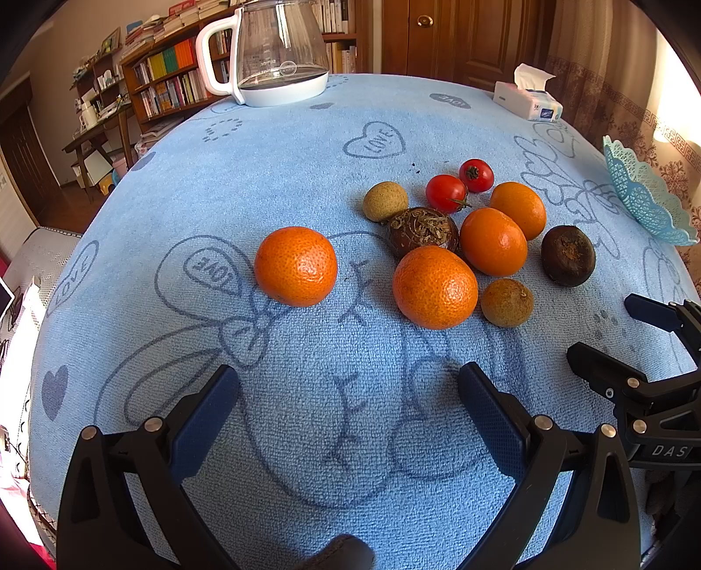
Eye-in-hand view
From where this photo was taken, how far away is the blue cloth seen at (306, 166) in inches? Digits only. Answer: 8.1
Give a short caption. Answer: Fruit on a blue tablecloth
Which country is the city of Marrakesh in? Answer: Marrakesh is in Morocco.
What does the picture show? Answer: Oranges, small tomatoes and some brown round produce sit on a blue patterned tablecloth, with black gripper jaws in front and a glass pot, tissue box and bookshelves behind.
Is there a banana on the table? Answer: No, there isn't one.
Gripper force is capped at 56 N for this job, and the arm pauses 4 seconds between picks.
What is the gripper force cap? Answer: The gripper force is capped at 56 N.
What is the depth value of the surface at (271, 249) in inches? Digits only. Answer: 4.4
Of the surface at (324, 218) and the surface at (272, 478), which is a longer way from the camera? Answer: surface at (324, 218)
